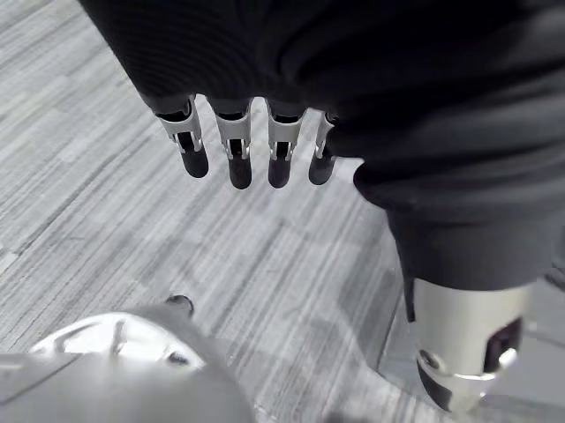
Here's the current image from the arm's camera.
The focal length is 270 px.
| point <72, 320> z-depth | 52 cm |
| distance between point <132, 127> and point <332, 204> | 57 cm |
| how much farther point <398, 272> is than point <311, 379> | 13 cm |
